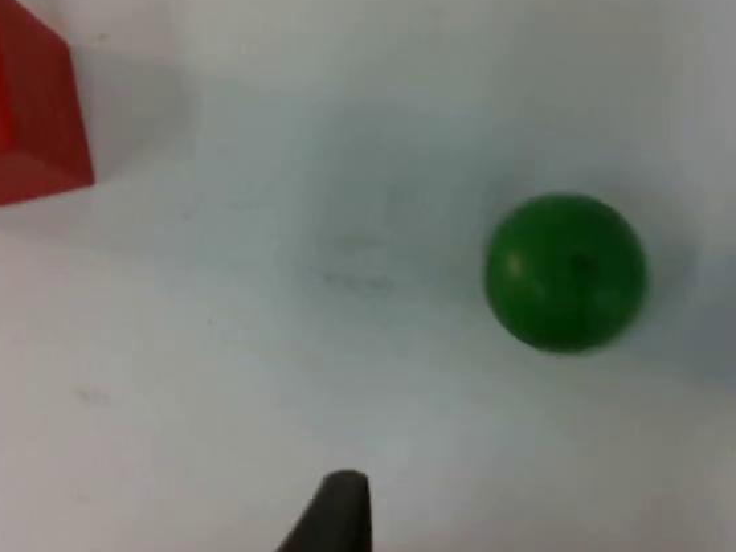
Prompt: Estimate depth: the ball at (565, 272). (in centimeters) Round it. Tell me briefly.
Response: The z-distance from the camera to the ball at (565, 272) is 21 centimeters.

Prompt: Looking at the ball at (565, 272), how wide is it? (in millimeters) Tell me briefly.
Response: The estimated width of the ball at (565, 272) is 45 millimeters.

